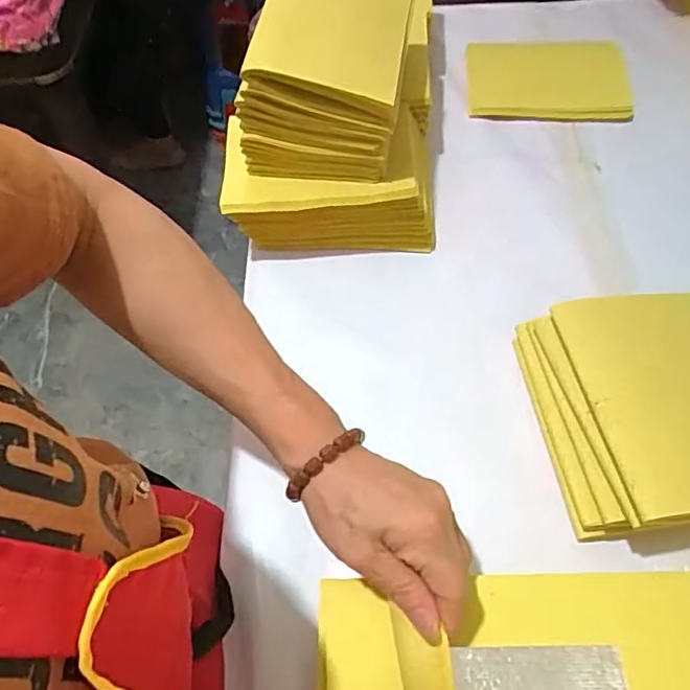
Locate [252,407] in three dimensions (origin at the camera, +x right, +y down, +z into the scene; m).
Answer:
(-0.050, 0.034, 0.319)

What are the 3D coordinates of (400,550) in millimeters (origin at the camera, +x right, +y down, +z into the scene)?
(27, 101, 289)

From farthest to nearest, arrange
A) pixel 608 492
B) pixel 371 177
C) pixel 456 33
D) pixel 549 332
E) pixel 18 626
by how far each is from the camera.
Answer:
pixel 456 33 → pixel 371 177 → pixel 549 332 → pixel 608 492 → pixel 18 626

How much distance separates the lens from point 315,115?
1.438 feet

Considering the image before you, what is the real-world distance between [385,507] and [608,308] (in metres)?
0.241

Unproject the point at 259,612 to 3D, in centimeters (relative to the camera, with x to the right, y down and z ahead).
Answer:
(-5.5, 17.2, 38.0)

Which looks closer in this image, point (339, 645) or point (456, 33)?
point (339, 645)

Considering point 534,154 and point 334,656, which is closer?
point 334,656

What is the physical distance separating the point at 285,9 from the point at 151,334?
1.983 ft

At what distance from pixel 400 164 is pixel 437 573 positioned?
1.290ft

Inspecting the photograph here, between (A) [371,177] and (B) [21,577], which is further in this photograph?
(A) [371,177]

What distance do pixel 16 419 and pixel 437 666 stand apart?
23.4 cm

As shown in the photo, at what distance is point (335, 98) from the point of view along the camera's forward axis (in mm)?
420

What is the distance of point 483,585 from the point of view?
0.340m

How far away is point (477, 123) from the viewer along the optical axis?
0.622m

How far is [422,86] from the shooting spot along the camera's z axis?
534mm

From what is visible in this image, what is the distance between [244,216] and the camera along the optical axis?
1.674 feet

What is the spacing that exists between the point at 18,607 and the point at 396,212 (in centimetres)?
41.4

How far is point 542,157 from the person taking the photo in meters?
0.586

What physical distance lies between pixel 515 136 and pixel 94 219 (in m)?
0.459

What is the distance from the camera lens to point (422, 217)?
50.0cm

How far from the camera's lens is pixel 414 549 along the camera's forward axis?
28.7 centimetres

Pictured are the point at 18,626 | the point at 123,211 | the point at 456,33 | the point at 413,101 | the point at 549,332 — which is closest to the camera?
the point at 18,626
